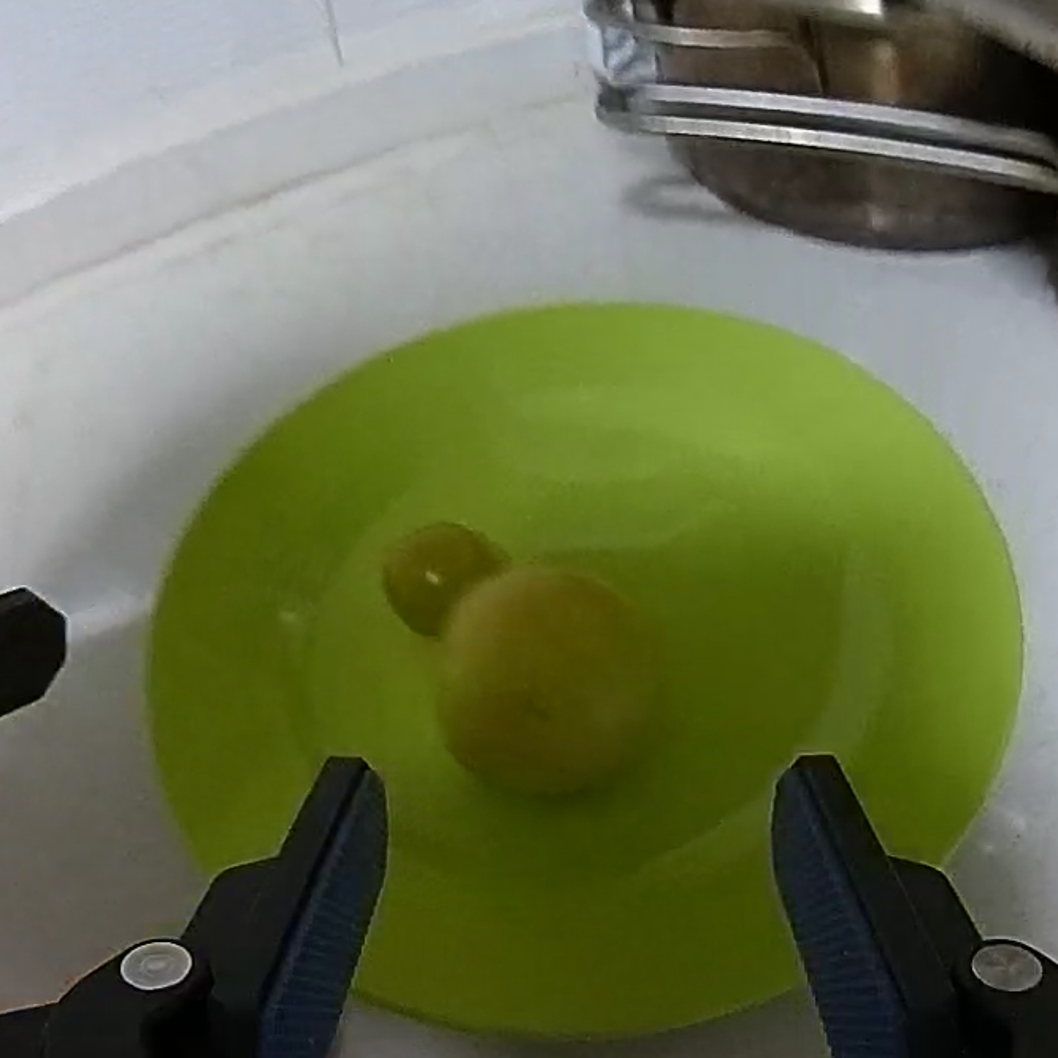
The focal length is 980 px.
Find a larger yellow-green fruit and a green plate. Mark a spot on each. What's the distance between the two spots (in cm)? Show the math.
Larger yellow-green fruit: pixel (551, 673), depth: about 19.9 cm
Green plate: pixel (798, 536), depth: about 25.8 cm
Offset across the image: about 7.0 cm
Depth offset = 25.8 - 19.9 = 5.9 cm
Distance = sqrt(offset across the image^2 + depth offset^2) = sqrt(7.0^2 + 5.9^2) = 9.2 cm
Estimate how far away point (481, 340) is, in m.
0.306
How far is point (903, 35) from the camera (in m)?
0.283
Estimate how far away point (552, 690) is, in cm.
19.8
